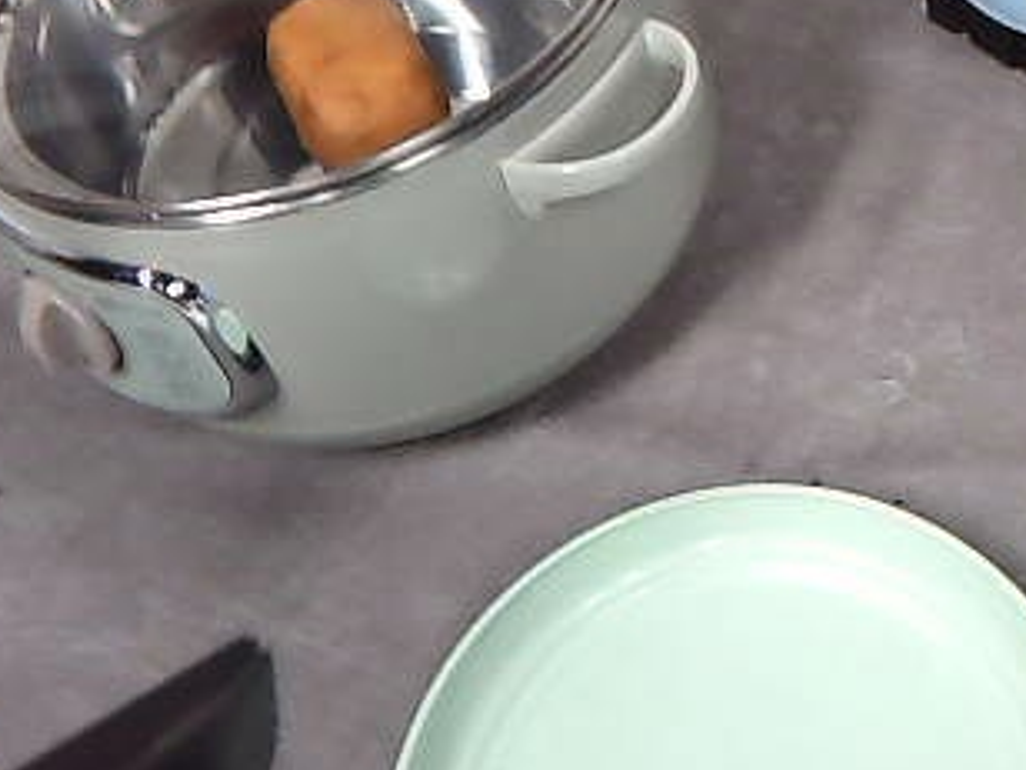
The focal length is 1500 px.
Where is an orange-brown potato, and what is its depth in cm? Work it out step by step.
Position in the image: (358, 85)
Opposite edges: (283, 103), (414, 37)
Apparent size = √((414 - 283)² + (103 - 37)²) = 147 px
Physical size ≈ 5.1 cm
Distance = focal length · physical size / apparent size = 1500 · 5.1 / 147 = 52.0 cm
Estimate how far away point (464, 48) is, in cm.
58.8
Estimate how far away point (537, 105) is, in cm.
44.5
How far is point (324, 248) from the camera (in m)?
0.436
